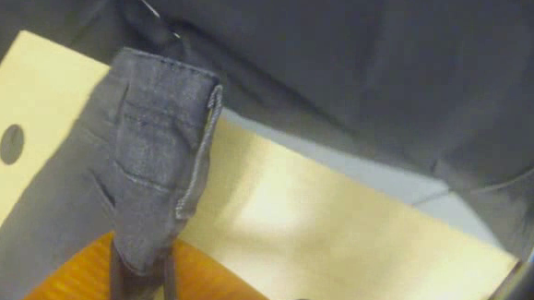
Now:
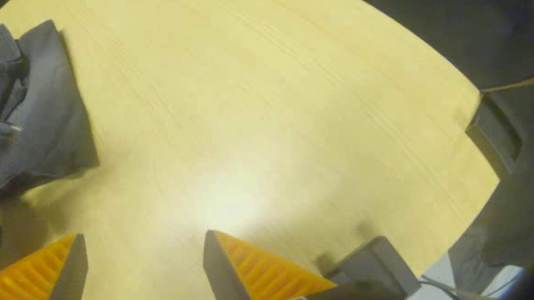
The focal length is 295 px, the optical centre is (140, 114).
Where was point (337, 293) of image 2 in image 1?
on the gripper
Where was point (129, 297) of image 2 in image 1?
out of view
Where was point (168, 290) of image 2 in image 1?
out of view
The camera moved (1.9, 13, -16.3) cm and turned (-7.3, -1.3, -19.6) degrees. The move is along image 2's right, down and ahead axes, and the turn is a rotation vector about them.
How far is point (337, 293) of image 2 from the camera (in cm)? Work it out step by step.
Same point in image 1: it moves with the camera, so can't triangulate
Depth ≈ 6.2 cm
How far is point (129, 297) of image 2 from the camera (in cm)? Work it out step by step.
Same point in image 1: out of view, so can't triangulate
Depth ≈ 21.4 cm
